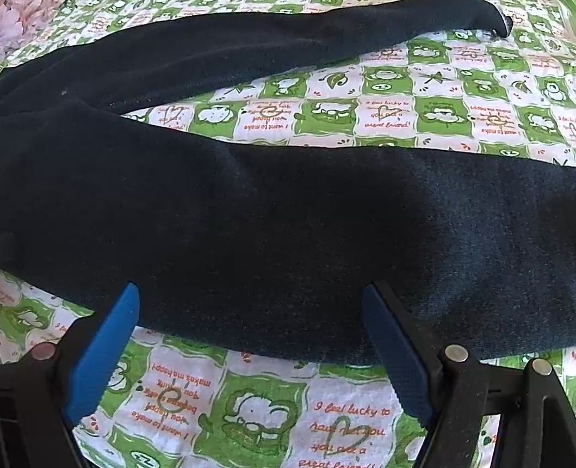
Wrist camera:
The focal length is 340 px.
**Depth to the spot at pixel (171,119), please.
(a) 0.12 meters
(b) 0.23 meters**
b

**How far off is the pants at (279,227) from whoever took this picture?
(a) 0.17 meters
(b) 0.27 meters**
a

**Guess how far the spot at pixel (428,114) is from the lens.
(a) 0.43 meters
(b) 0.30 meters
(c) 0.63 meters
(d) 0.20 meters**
d

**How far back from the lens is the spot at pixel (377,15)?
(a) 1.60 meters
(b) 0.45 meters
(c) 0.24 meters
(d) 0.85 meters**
c

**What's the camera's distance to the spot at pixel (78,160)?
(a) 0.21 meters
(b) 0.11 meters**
a

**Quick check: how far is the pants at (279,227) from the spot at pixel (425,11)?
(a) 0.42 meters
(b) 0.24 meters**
b

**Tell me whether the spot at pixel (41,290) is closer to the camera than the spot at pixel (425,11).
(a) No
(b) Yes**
b

